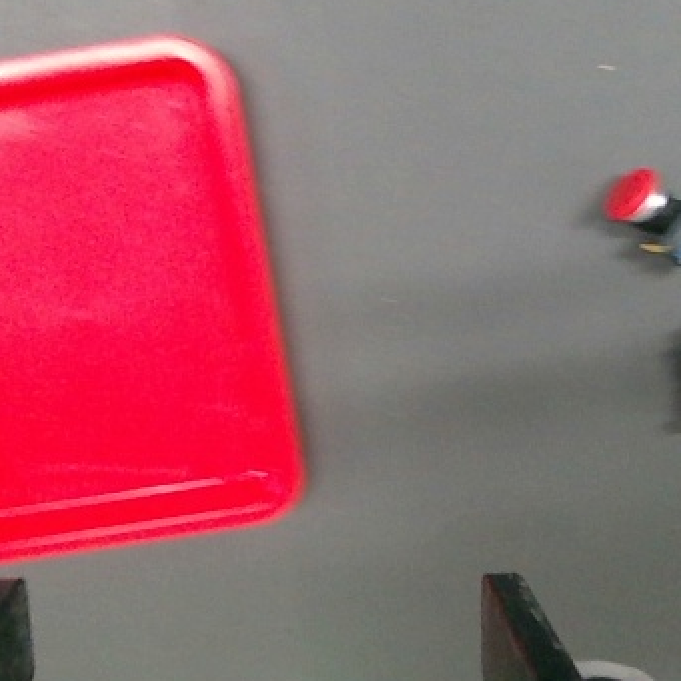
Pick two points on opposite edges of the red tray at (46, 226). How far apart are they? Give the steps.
Actual span ≈ 33.4 cm
Opposite edges: (12, 61), (93, 546)
Span in pixels = √((93 − 12)² + (546 − 61)²) = 492 px
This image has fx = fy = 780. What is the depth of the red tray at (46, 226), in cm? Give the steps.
Distance = focal length × actual span ÷ span in pixels = 780 × 33.4 ÷ 492 = 53.0 cm
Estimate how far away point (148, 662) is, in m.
0.616
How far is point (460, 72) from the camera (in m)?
0.501
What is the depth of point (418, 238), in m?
0.530
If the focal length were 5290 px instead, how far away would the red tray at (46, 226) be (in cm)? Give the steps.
Distance = focal length × actual span ÷ span in pixels = 5290 × 33.4 ÷ 492 = 359.1 cm
